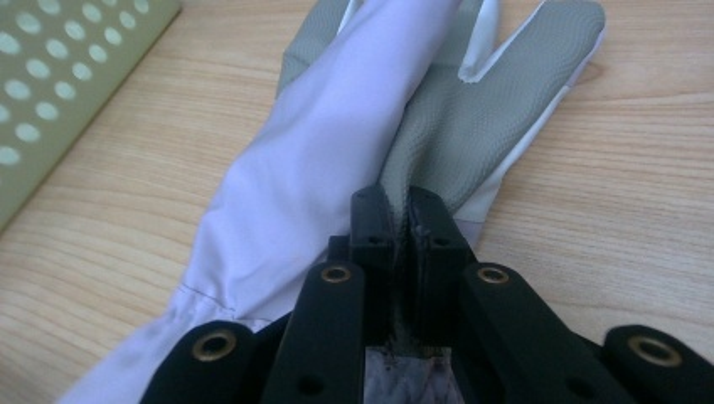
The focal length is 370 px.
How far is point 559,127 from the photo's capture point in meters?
0.140

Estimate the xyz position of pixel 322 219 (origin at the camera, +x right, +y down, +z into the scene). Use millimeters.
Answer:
(-9, 5, 94)

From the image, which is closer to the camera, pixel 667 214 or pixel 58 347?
pixel 667 214

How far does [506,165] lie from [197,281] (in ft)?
0.341

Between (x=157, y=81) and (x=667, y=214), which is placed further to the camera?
(x=157, y=81)

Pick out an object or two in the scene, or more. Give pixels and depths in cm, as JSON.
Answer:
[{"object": "fabric", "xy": [399, 184], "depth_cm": 9.7}]

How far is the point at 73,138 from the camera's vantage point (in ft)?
0.690

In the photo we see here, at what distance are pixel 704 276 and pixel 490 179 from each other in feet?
0.218

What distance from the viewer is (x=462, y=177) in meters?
0.107

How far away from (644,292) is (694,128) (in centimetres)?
6.5

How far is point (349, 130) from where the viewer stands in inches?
3.57

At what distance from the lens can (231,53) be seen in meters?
0.219

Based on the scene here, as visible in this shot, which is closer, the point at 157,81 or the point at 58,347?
the point at 58,347

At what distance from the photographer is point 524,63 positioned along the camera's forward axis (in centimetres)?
11.1

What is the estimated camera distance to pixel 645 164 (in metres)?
0.125

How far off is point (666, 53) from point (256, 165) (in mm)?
163

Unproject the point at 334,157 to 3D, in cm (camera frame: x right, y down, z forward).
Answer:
(-0.6, -1.1, 9.2)

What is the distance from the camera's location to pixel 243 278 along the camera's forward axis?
0.105 m
